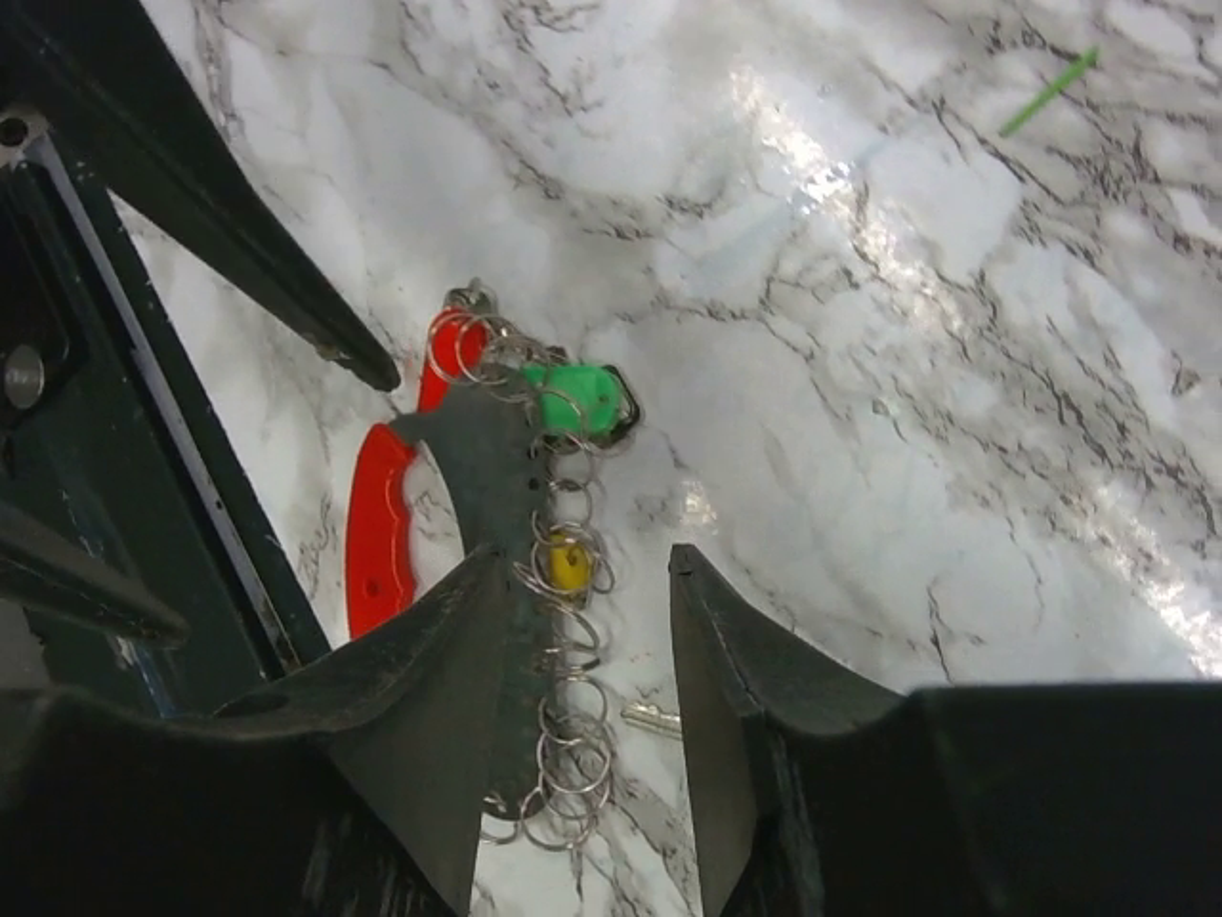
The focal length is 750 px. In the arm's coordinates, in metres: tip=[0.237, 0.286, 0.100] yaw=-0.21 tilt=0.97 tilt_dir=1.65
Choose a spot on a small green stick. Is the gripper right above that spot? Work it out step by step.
Small green stick: at (1089, 58)
Spot straight below the gripper: (704, 536)
Error right in the image ≈ 0.104 m
Error up in the image ≈ 0.120 m
Image right, in the arm's axes = (cos(yaw), sin(yaw)) = (cos(-0.21), sin(-0.21)) = (0.978, -0.208)
Image up, in the arm's axes = (-sin(yaw), cos(yaw)) = (0.208, 0.978)
Move = error right · image right + error up · image up = 0.104 · (0.978, -0.208) + 0.120 · (0.208, 0.978) = (0.127, 0.096) m
Target = tip + move = (0.237, 0.286) + (0.127, 0.096) = (0.364, 0.382) m
Length of the move = √(0.127² + 0.096²) = 0.159 m
Lined up (within 0.02 m)? 0.159 ≥ 0.02, so no
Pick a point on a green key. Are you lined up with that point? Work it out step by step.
Green key: at (592, 386)
Spot straight below the gripper: (704, 536)
Error right in the image ≈ -0.033 m
Error up in the image ≈ 0.047 m
Image right, in the arm's axes = (cos(yaw), sin(yaw)) = (cos(-0.21), sin(-0.21)) = (0.978, -0.208)
Image up, in the arm's axes = (-sin(yaw), cos(yaw)) = (0.208, 0.978)
Move = error right · image right + error up · image up = -0.033 · (0.978, -0.208) + 0.047 · (0.208, 0.978) = (-0.022, 0.053) m
Target = tip + move = (0.237, 0.286) + (-0.022, 0.053) = (0.215, 0.339) m
Length of the move = √((-0.022)² + 0.053²) = 0.057 m
Lined up (within 0.02 m)? 0.057 ≥ 0.02, so no
